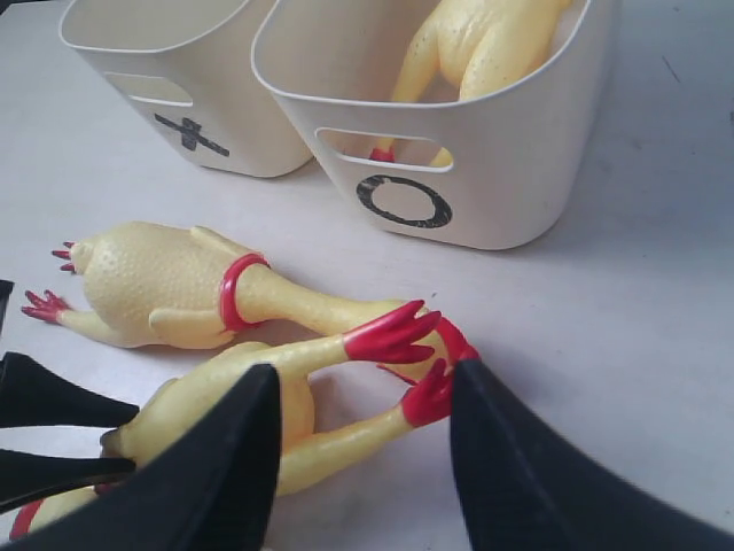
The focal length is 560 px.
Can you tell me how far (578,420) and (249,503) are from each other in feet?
0.82

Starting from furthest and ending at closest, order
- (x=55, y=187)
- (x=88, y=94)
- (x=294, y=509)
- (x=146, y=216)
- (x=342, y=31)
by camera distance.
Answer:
(x=88, y=94)
(x=55, y=187)
(x=146, y=216)
(x=342, y=31)
(x=294, y=509)

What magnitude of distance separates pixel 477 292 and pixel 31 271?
0.40 m

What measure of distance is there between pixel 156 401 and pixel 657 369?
0.27 metres

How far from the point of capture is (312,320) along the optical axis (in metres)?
0.34

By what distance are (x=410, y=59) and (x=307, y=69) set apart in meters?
0.07

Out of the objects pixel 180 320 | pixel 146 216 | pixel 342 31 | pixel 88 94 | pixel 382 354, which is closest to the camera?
pixel 382 354

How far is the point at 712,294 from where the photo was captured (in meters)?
0.31

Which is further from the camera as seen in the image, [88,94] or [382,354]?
[88,94]

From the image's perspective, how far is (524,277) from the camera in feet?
1.16

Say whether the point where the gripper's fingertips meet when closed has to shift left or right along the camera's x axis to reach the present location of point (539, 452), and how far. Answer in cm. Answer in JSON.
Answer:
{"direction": "right", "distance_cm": 2.5}

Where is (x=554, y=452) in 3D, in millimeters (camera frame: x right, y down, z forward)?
(27, 29, 82)

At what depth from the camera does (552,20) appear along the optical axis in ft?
1.15

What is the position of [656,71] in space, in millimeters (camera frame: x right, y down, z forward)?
(207, -128, 405)

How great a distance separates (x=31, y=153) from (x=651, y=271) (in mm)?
611

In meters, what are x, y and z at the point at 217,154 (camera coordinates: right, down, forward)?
(-0.121, -0.080, 0.463)

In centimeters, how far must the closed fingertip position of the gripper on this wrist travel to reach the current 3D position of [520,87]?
17.4

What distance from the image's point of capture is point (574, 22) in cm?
36.5

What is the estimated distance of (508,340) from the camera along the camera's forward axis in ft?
1.10

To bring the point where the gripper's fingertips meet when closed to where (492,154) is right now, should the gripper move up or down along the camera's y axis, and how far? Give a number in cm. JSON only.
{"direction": "up", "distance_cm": 7.9}

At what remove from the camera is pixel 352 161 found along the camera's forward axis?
324mm

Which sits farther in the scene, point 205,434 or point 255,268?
point 255,268

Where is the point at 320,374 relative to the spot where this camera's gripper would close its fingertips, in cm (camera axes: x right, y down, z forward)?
(-2.8, 4.7, 24.2)

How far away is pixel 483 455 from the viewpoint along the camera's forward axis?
94mm

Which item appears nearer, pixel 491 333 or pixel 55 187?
pixel 491 333

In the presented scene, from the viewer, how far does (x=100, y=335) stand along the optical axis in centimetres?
41.9

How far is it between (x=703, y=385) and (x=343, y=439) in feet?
0.60
